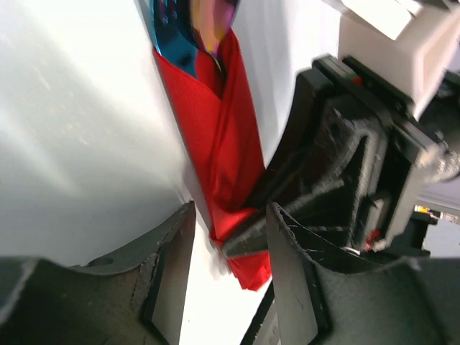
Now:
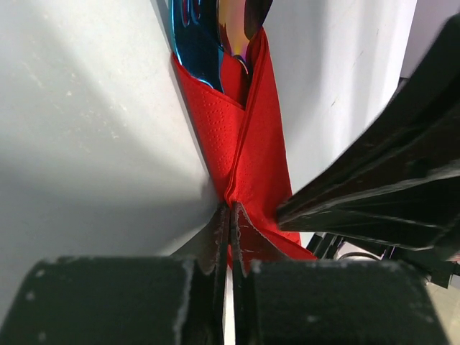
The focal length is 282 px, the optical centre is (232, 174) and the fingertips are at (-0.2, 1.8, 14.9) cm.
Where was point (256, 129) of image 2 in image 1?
[233, 119]
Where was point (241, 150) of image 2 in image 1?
[221, 138]
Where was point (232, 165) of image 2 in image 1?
[212, 151]
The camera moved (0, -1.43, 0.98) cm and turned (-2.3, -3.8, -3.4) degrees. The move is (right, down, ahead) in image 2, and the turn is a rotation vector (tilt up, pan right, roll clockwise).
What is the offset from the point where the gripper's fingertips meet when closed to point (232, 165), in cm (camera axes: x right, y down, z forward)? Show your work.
Match in image 1: (212, 151)
Lens distortion: small
Without the rotation = (212, 151) rotated by (2.3, 3.8, 3.4) degrees = (232, 139)
Disparity in y = 139 - 165 = -26 px
Pixels from centre = 139 - 174 = -35 px
Depth = (focal length × move down - pixels from centre × move ahead) / disparity = (282 × (-1.43) - (-35) × 0.98) / (-26) = (-403.26 - (-34.3)) / (-26) = -368.96 / (-26) = 14.2 cm
Right of the camera = (x - centre x) × depth / focal length = (232 - 232) × 14.2 / 282 = 0.0 cm
Down from the camera = (y - centre y) × depth / focal length = (165 - 174) × 14.2 / 282 = -0.5 cm
Offset = (right, down, depth) - fingertips = (0.0, -0.5, 14.2) - (-0.2, 1.8, 14.9) = (0.2, -2.3, -0.7) cm
Between the fingers? no
